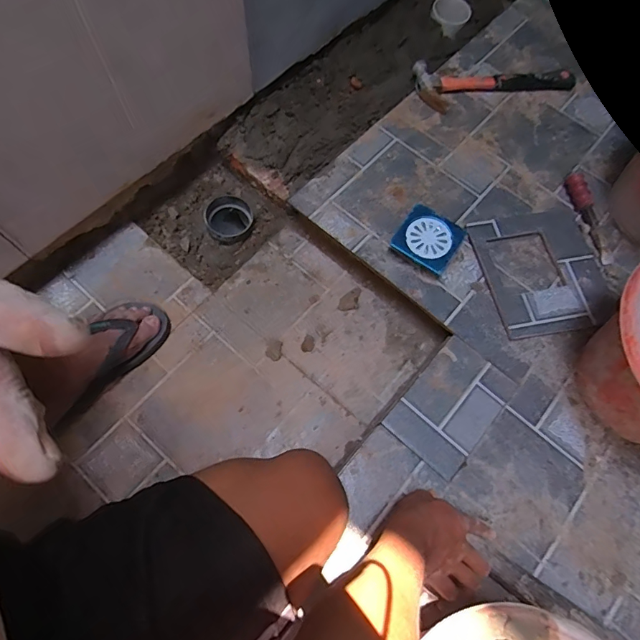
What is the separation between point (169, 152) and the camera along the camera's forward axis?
2.588 ft

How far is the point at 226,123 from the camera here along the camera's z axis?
34.69 inches

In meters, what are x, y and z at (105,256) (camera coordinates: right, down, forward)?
(-0.402, -0.119, 0.819)

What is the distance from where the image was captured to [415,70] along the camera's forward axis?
3.045ft

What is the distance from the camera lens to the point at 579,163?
2.862 ft

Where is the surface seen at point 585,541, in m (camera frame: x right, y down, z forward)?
(0.373, 0.310, 0.613)

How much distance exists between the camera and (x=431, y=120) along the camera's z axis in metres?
0.895

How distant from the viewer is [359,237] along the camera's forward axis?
775 mm

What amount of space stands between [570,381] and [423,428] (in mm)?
257

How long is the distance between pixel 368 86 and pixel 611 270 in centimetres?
61.7

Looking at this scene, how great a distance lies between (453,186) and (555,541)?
611 millimetres

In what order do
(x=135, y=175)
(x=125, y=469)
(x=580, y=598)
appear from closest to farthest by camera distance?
(x=580, y=598) < (x=125, y=469) < (x=135, y=175)

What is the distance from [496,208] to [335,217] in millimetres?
305

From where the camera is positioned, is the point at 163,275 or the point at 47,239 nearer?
the point at 47,239

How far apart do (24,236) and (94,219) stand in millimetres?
110

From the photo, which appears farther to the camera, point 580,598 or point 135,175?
point 135,175

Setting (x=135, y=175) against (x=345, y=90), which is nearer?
(x=135, y=175)

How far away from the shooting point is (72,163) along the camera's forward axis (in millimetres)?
693

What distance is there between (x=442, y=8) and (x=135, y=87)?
32.21 inches

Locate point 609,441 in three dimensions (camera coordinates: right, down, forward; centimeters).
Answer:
(44.4, 18.7, 67.1)

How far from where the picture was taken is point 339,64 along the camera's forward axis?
3.194ft

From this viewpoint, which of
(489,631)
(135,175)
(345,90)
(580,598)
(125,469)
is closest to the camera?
(489,631)

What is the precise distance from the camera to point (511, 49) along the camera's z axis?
0.994m
